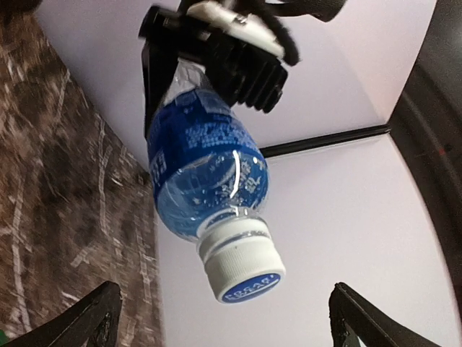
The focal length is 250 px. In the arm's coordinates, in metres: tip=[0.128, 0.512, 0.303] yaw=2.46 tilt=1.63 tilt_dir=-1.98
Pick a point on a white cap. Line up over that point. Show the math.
White cap: pixel (240, 256)
Where the gripper would land: (225, 299)
Error right in the picture: about -0.023 m, ignoring height (the point only appears right of the landing spot because of the viewpoint)
Error up in the picture: about -0.005 m, ignoring height (the point only appears above the landing spot because of the viewpoint)
Picture right, in the arm's axes = (cos(yaw), sin(yaw)) = (cos(2.46), sin(2.46)) = (-0.777, 0.630)
Picture up, in the arm's axes = (-sin(yaw), cos(yaw)) = (-0.630, -0.777)
Move = error right * picture right + error up * picture up = -0.023 * (-0.777, 0.630) + (-0.005) * (-0.630, -0.777) = (0.021, -0.011) m
New position = tip + move = (0.128, 0.512) + (0.021, -0.011) = (0.149, 0.501) m
Length of the move = sqrt(0.021^2 + (-0.011)^2) = 0.024 m
Lined up before the move (within 0.02 m)? 0.024 >= 0.02, so no
